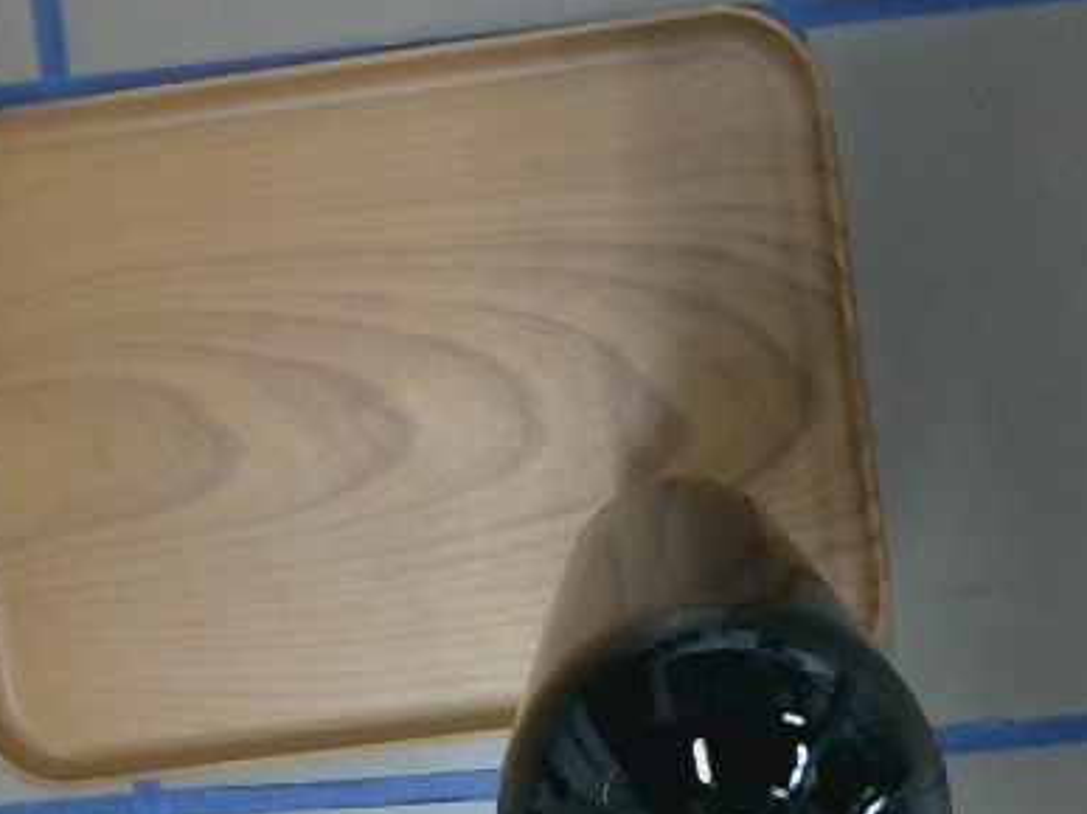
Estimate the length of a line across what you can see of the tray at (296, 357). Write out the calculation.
Physical size ≈ 22.3 cm
Edges: (340, 64), (436, 734)
Size in the image = √((436 - 340)² + (734 - 64)²) = 677 px
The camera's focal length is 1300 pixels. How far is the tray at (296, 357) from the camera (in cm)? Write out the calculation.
Depth = focal length × physical size / size in the image = 1300 × 22.3 / 677 = 42.8 cm
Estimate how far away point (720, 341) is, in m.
0.42
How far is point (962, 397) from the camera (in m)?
0.43
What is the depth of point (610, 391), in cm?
42.8
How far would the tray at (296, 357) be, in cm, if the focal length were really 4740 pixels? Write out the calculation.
Depth = focal length × physical size / size in the image = 4740 × 22.3 / 677 = 156.1 cm
